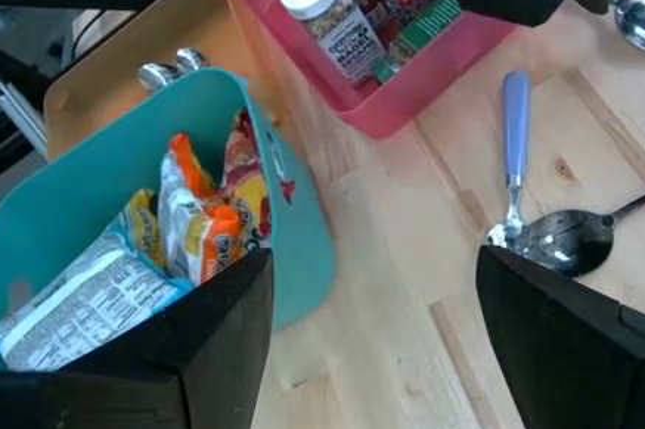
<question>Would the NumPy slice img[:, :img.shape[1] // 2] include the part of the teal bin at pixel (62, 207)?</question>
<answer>Yes</answer>
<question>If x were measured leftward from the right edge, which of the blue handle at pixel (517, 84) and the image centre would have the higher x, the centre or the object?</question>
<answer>The centre</answer>
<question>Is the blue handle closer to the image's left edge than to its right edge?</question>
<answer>No</answer>
